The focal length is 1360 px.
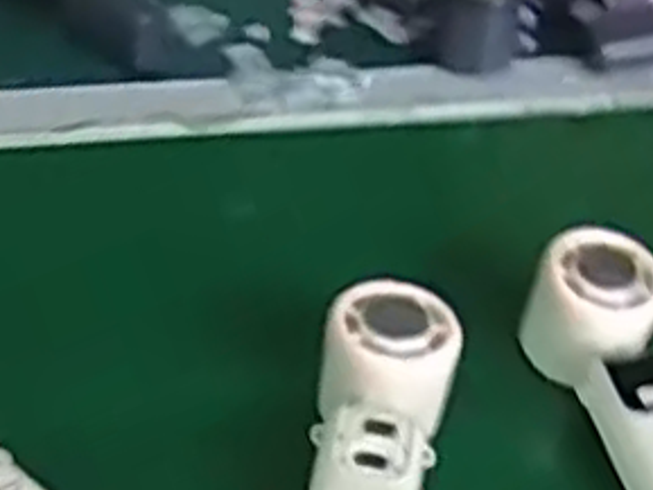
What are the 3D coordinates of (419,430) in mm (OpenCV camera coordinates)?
(38, 77, 561)

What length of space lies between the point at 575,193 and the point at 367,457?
369 mm

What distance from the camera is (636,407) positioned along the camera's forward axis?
0.589m

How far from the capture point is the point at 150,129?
739 mm

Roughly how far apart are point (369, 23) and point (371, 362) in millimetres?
349

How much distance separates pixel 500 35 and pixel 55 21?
262mm

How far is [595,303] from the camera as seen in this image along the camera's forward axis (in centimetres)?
61.2

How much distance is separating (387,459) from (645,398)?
4.89 inches

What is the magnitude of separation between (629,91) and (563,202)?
0.083 meters

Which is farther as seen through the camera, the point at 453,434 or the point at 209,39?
the point at 209,39

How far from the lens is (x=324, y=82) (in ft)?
2.630

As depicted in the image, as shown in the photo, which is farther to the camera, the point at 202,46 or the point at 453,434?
the point at 202,46

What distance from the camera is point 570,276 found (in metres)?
0.620

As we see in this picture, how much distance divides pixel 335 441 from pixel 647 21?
451 millimetres

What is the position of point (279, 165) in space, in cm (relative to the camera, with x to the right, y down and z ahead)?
(-2.5, -4.2, 73.2)

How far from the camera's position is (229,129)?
0.767 meters

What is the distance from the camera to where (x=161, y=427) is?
0.573m

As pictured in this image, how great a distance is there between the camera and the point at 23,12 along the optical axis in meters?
0.801

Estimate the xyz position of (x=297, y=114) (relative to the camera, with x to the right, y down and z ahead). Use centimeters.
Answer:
(-1.7, -7.5, 79.2)

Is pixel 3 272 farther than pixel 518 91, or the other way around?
pixel 518 91

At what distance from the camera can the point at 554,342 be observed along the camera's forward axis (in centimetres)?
61.6
